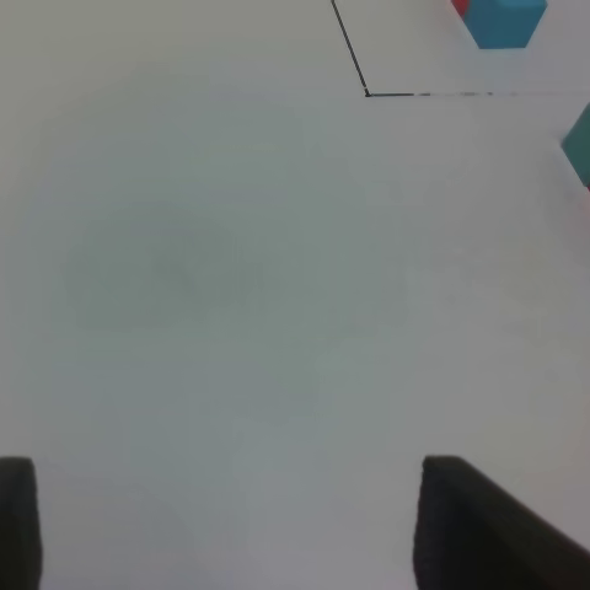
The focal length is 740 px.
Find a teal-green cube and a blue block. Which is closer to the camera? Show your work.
Teal-green cube: pixel (582, 146), depth: about 49.7 cm
Blue block: pixel (499, 23), depth: about 57.0 cm
Compare the depths: 49.7 < 57.0
Answer: teal-green cube
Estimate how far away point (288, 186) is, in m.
0.482
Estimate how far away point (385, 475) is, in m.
0.373
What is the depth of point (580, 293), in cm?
45.4
